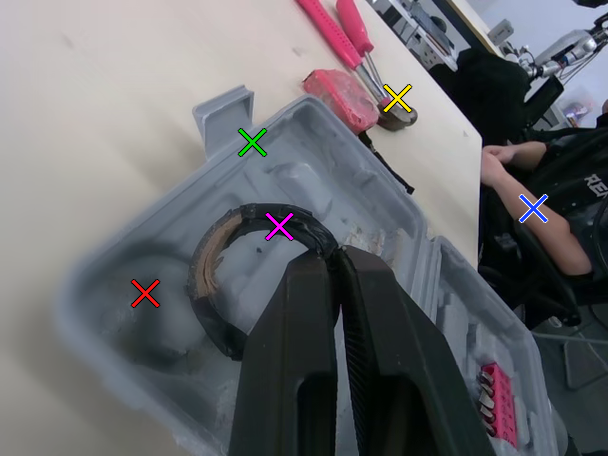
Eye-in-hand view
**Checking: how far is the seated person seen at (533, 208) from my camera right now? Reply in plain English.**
That's 83.2 cm.

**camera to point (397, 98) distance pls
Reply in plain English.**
It's about 41.4 cm away.

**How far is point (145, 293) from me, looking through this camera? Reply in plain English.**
I'd estimate 11.0 cm.

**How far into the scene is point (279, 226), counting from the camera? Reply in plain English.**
Roughly 9.7 cm from the viewpoint.

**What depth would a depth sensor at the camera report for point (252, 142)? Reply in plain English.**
Roughly 17.1 cm from the viewpoint.

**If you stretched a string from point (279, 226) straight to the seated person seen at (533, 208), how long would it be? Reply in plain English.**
About 90.8 cm apart.

